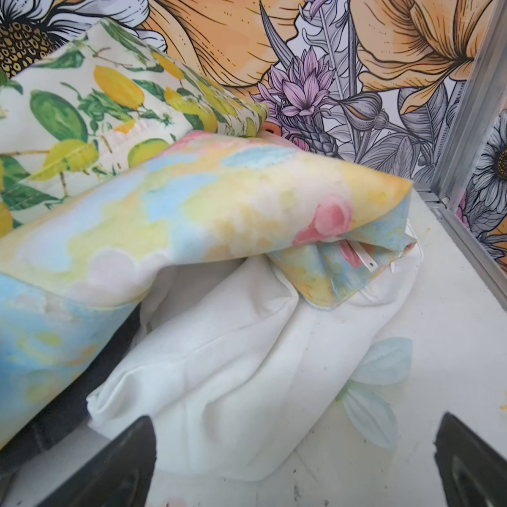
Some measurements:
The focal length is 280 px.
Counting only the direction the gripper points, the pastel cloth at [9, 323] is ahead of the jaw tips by 0.4 inches.
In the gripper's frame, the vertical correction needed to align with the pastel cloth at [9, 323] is 1.4 inches up.
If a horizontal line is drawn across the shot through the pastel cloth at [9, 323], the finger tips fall below it.
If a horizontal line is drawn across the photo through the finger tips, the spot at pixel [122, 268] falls above it.
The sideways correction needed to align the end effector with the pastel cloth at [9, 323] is 3.4 inches left.
